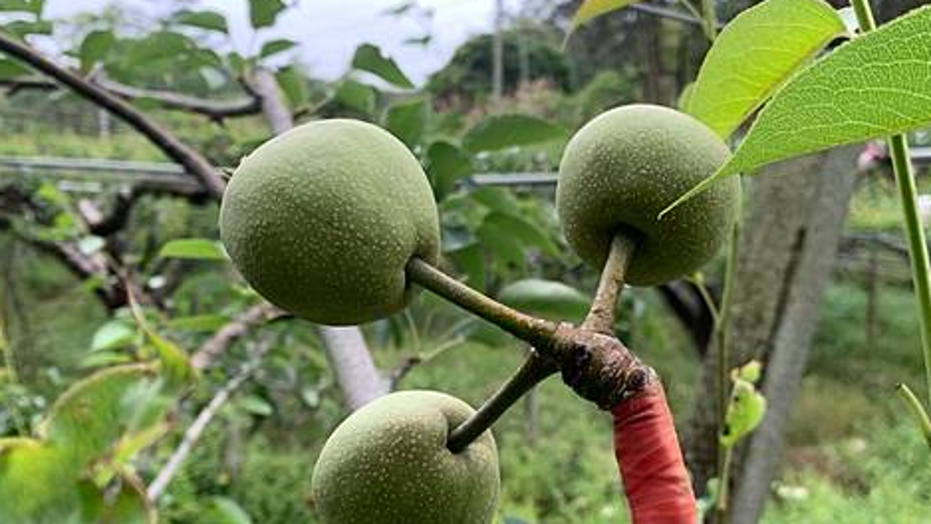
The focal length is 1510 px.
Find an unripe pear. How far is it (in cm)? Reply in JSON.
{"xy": [330, 221], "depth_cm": 27.2}
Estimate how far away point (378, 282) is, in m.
0.276
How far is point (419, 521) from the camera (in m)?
0.292
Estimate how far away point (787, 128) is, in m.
0.234
